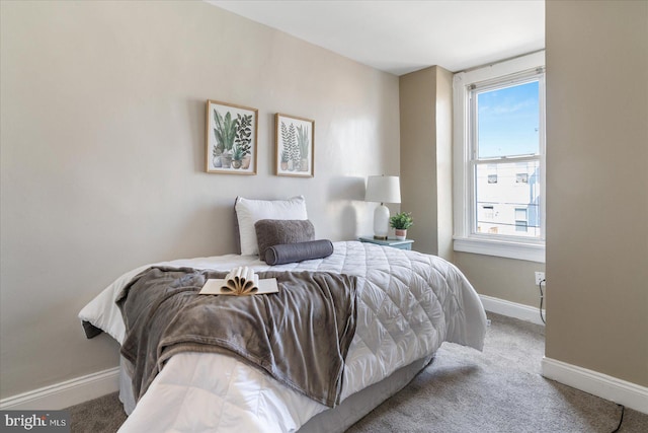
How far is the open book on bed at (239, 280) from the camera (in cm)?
139.0
